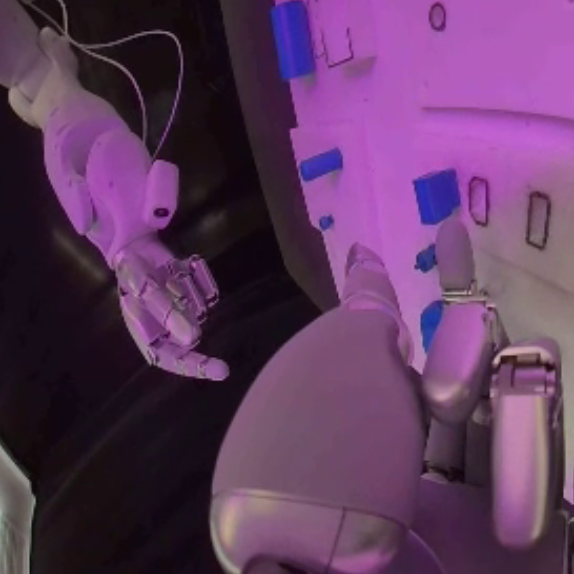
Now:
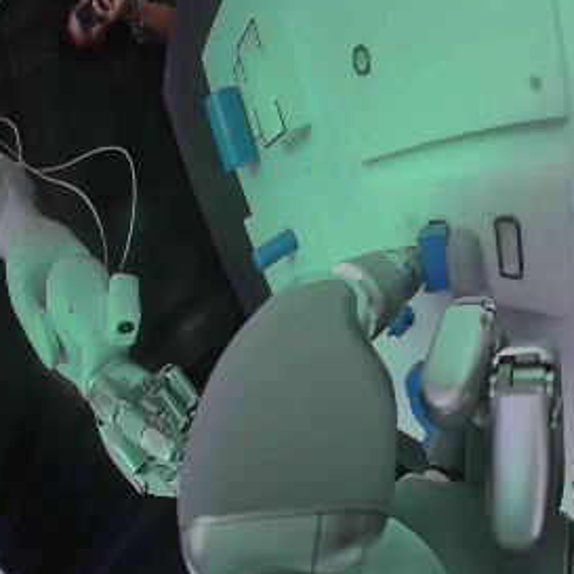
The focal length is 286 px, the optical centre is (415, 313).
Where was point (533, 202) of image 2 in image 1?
[566, 188]
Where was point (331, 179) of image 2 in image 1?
[387, 113]
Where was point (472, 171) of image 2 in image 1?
[519, 145]
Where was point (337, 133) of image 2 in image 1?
[401, 73]
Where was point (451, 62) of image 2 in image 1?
[519, 46]
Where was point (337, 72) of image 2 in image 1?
[412, 20]
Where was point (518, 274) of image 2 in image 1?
[541, 245]
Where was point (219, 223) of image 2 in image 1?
[259, 126]
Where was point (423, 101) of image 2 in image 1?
[488, 72]
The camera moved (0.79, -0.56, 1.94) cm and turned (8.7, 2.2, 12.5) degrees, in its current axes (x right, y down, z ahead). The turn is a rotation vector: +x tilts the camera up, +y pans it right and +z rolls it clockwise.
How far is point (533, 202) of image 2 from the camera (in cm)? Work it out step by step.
Same point in image 1: (566, 188)
Lens distortion: too large to triangulate
Depth ≈ 10.4 cm
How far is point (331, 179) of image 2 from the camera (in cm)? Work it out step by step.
Same point in image 1: (387, 113)
Lens distortion: too large to triangulate
Depth ≈ 18.1 cm
